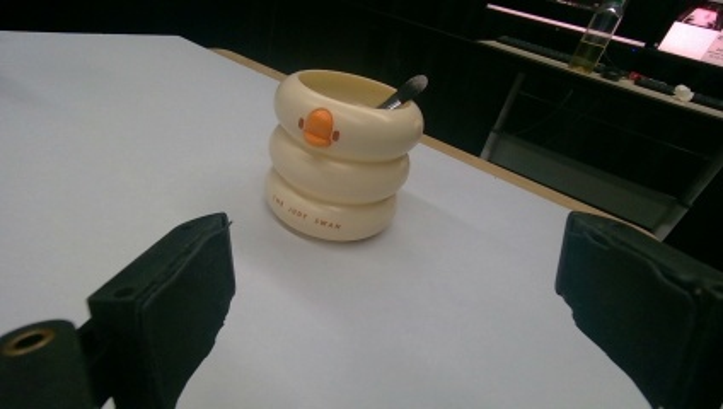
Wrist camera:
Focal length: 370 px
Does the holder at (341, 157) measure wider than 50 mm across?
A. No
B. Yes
B.
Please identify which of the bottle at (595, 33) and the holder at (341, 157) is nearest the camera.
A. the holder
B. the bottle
A.
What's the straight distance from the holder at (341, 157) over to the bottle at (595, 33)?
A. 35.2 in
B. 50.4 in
B.
